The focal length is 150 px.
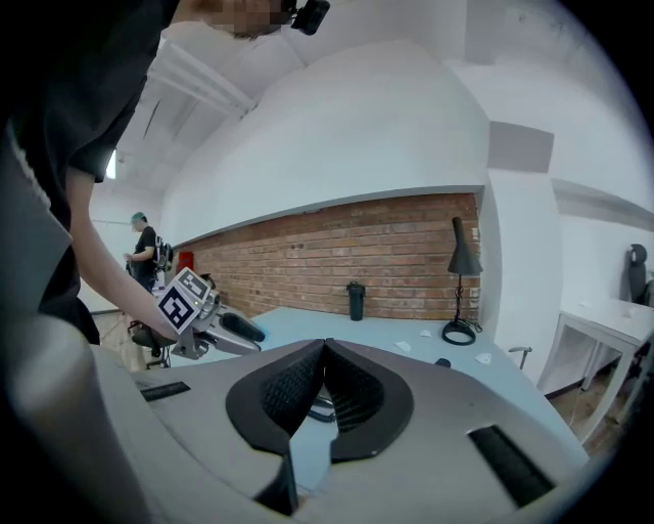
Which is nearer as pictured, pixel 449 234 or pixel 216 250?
pixel 449 234

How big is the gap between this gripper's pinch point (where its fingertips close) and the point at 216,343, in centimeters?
22.2

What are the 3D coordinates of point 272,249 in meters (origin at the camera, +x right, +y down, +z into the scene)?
(-0.421, -0.103, 1.138)

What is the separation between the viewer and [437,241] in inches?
27.29

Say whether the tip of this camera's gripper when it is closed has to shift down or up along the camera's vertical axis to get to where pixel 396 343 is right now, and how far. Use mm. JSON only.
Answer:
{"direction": "down", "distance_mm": 260}

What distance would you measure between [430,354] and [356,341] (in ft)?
0.934

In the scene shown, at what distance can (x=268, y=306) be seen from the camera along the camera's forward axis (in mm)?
1166

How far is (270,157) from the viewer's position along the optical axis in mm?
991

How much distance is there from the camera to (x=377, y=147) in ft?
2.220

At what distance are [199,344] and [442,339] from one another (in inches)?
30.24

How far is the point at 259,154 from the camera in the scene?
105.1cm

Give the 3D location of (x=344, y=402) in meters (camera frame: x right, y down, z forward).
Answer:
(0.011, 0.089, 0.078)

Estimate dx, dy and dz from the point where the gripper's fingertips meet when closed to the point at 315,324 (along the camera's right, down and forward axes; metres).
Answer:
(-0.057, 0.271, 0.667)

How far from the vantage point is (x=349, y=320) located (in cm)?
81.2

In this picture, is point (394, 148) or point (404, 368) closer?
point (404, 368)

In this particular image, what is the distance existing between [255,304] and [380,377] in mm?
1361

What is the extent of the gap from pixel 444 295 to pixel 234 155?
2.027m

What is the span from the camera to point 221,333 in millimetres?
217

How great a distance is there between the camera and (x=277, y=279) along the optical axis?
1.121 metres

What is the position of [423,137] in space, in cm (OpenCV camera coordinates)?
(48.1, -62.7, 57.4)

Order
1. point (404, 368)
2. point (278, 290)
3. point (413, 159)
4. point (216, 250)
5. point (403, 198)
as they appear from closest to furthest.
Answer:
point (404, 368) → point (413, 159) → point (403, 198) → point (278, 290) → point (216, 250)

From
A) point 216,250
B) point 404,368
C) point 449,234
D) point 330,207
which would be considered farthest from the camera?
point 216,250

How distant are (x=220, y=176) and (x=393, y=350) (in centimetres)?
199.8

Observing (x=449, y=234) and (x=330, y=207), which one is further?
(x=330, y=207)

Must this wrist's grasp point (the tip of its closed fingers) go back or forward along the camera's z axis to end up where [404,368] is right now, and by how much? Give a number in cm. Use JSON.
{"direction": "back", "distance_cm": 4.0}

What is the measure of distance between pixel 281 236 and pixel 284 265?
0.212 m

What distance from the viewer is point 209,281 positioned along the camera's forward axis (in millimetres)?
1224
